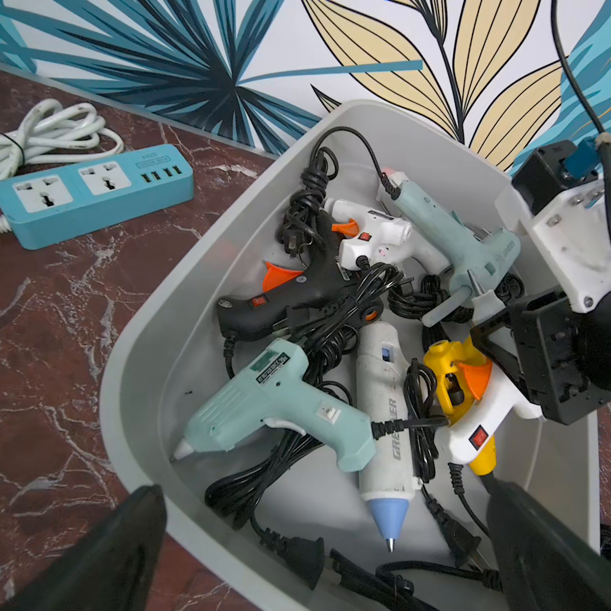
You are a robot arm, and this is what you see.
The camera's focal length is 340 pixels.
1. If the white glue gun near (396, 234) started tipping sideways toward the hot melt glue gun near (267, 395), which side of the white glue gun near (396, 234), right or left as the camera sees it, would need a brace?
Left.
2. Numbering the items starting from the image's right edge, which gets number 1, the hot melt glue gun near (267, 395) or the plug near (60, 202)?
The hot melt glue gun.
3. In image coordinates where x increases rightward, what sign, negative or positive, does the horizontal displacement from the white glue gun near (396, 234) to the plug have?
Negative.
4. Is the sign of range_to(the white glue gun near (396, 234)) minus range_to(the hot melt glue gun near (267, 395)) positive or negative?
Positive.
